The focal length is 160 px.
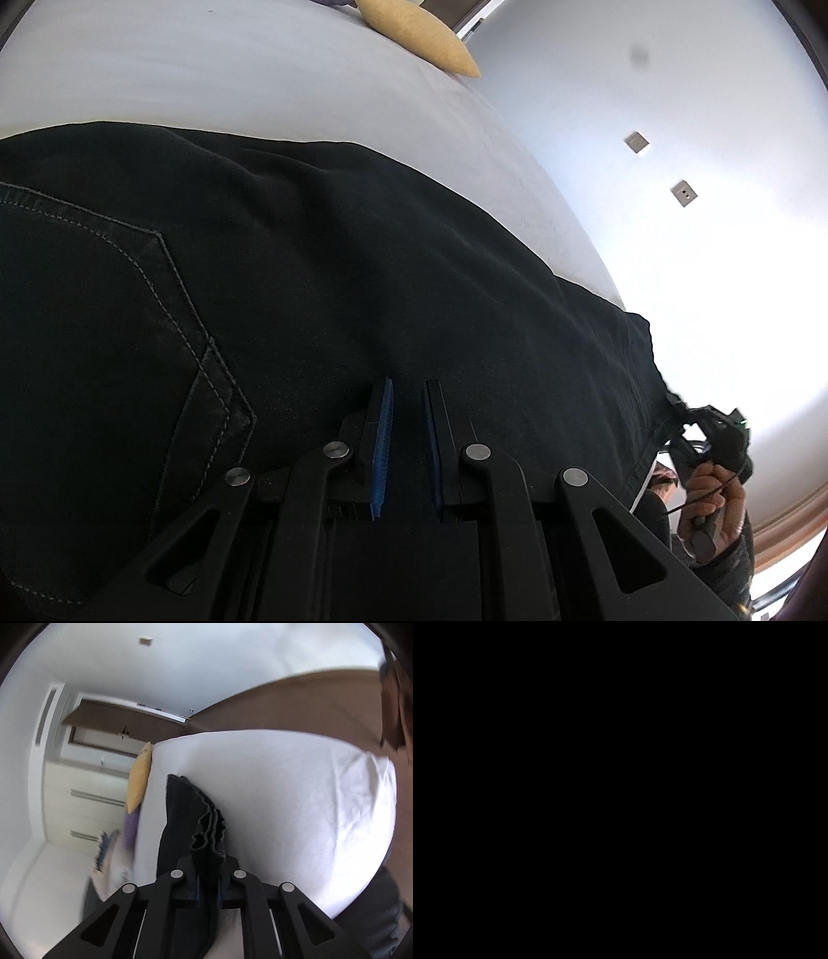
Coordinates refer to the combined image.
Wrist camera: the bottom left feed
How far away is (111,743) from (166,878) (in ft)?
10.11

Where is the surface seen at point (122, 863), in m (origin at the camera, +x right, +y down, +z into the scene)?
(-0.643, 0.466, 1.024)

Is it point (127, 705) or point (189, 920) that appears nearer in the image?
point (189, 920)

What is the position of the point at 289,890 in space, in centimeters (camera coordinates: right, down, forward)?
(4.2, 4.5, 6.6)

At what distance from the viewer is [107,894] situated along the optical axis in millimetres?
1051

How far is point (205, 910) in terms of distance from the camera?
4.18 inches

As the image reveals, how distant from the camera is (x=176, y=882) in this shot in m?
0.07

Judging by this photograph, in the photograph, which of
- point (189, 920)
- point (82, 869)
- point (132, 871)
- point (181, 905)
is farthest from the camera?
point (82, 869)

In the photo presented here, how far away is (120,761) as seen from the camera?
8.030 feet

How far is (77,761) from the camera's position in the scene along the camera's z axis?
2094 mm

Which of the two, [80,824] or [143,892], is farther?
[80,824]

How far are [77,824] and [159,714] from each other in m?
2.37

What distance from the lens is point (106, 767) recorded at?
2.35 meters

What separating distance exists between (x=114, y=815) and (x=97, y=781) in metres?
0.61

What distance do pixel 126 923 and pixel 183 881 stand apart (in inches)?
1.55

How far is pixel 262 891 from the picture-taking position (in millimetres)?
66

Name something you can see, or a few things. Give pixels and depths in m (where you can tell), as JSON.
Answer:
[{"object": "bunched hems", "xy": [209, 829]}, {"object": "pants", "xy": [180, 809]}, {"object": "yellow pillow", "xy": [139, 783], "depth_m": 0.984}, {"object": "bed", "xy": [296, 791]}]

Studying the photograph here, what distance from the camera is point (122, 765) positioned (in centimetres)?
247.0
